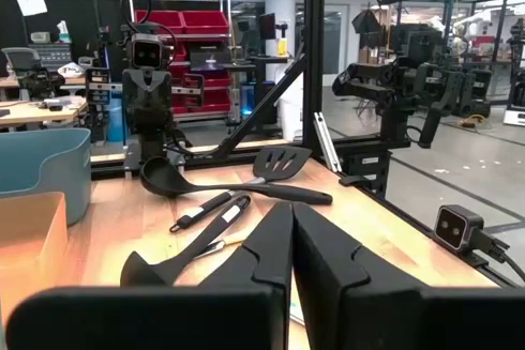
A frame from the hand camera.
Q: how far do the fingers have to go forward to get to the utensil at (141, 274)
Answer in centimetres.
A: Approximately 14.6 centimetres
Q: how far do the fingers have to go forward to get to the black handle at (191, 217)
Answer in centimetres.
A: Approximately 36.0 centimetres
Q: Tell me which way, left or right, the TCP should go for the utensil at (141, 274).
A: Left
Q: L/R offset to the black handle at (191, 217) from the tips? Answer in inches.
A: 4.5 inches left
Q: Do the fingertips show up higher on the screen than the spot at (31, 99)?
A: No
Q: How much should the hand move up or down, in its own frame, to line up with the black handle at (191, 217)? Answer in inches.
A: 7.9 inches down
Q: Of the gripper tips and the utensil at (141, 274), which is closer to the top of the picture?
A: The gripper tips
